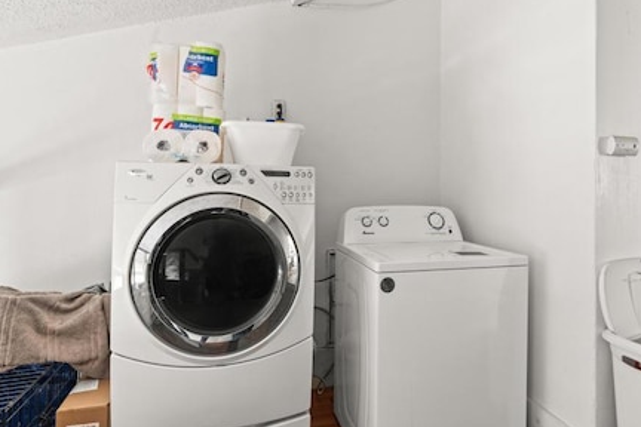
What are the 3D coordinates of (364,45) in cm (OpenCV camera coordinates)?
(25, -93, 235)

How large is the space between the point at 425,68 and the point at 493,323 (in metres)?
1.52

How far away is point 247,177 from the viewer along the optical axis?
1417 mm

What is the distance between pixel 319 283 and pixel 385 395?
927 millimetres

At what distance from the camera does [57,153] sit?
6.95ft

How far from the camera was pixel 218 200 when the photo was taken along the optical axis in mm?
1382

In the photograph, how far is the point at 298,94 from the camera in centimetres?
230

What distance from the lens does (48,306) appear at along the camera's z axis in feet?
5.37

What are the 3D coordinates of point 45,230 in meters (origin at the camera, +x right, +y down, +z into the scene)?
(-1.27, 0.08, 2.13)

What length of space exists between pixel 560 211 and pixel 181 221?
51.8 inches

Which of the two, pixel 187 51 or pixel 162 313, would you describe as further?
pixel 187 51

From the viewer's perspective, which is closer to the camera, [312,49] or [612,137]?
[612,137]

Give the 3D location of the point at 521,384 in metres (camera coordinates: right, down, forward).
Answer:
(0.74, 0.63, 1.56)

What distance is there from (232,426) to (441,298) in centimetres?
80

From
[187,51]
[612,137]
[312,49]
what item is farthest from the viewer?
[312,49]

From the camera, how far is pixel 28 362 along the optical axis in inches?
61.5

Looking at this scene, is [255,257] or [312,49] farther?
[312,49]

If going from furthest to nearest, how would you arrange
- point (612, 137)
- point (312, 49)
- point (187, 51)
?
point (312, 49) → point (187, 51) → point (612, 137)

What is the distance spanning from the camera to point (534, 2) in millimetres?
1647

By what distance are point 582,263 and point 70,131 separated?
2247 millimetres

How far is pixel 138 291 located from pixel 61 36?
141 cm

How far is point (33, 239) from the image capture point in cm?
213

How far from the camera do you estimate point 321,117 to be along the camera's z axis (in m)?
2.32
